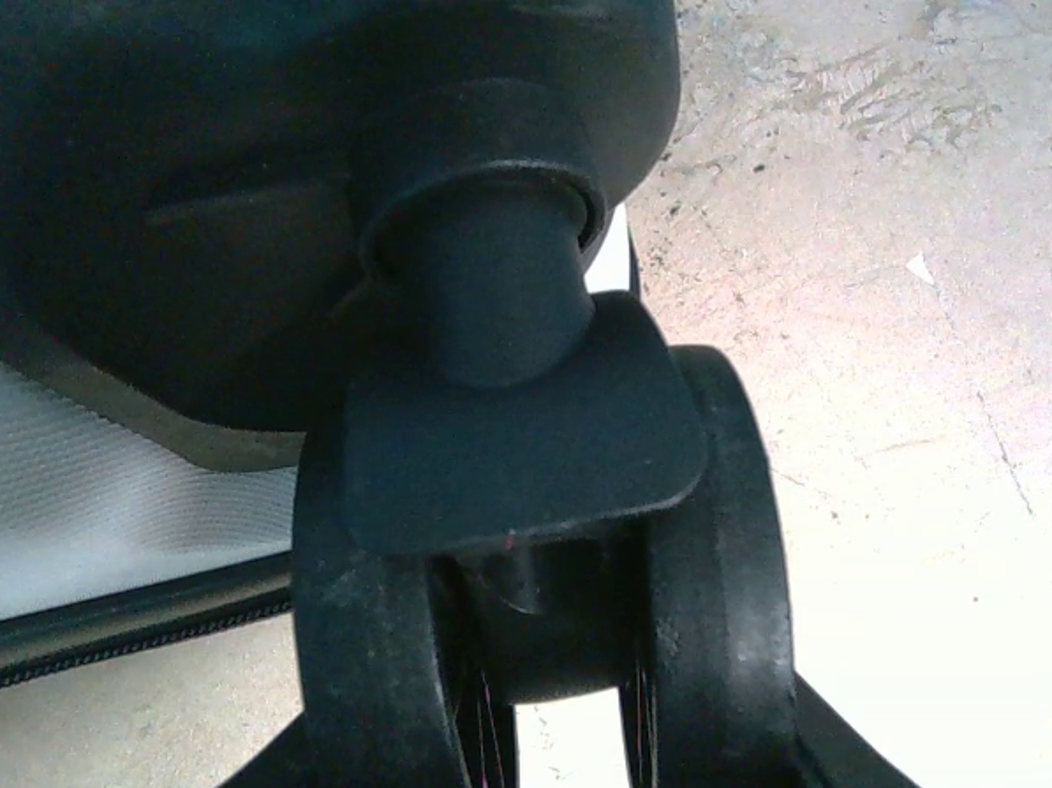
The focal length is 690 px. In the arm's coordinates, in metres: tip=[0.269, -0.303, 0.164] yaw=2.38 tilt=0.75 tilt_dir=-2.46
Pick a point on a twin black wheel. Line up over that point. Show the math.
Twin black wheel: pixel (723, 584)
Spot straight below the gripper: (563, 663)
Offset right in the picture ≈ 0.010 m
Offset up in the picture ≈ 0.010 m
Picture right, in the arm's axes = (cos(yaw), sin(yaw)) = (cos(2.38), sin(2.38)) = (-0.724, 0.690)
Picture up, in the arm's axes = (-sin(yaw), cos(yaw)) = (-0.690, -0.724)
Move = offset right · picture right + offset up · picture up = 0.010 · (-0.724, 0.690) + 0.010 · (-0.690, -0.724) = (-0.014, 0.000) m
Target = tip + move = (0.269, -0.303) + (-0.014, 0.000) = (0.255, -0.303) m
Distance to move = √((-0.014)² + 0.000²) = 0.014 m
Lined up before moving (within 0.02 m)? 0.014 < 0.02, so yes
